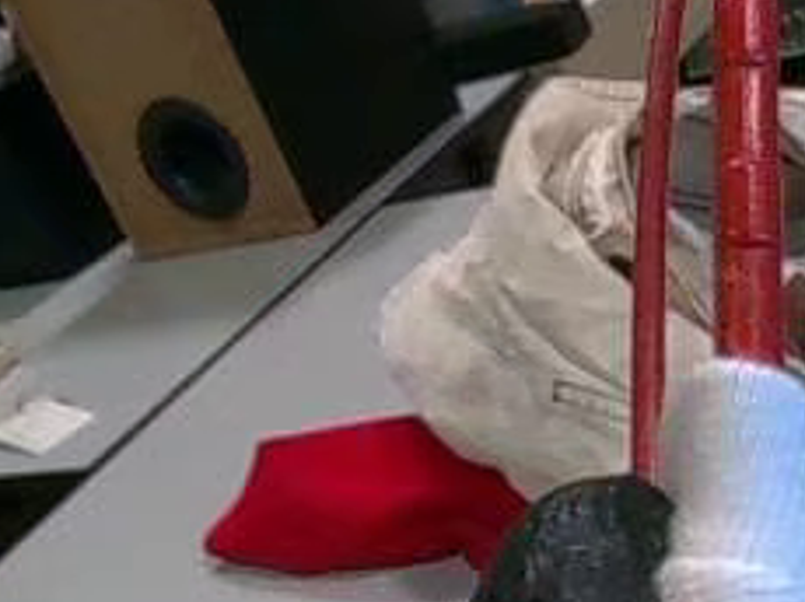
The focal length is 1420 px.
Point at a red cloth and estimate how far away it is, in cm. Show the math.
Location: (351, 498)
Edges: (363, 426), (366, 569)
Apparent span = √((366 − 363)² + (569 − 426)²) = 143 px
True span ≈ 7.4 cm
Depth = focal length × true span ÷ apparent span = 1420 × 7.4 ÷ 143 = 73.5 cm
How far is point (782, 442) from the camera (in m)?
0.077
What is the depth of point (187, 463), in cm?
88.8
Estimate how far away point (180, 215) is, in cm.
123.5
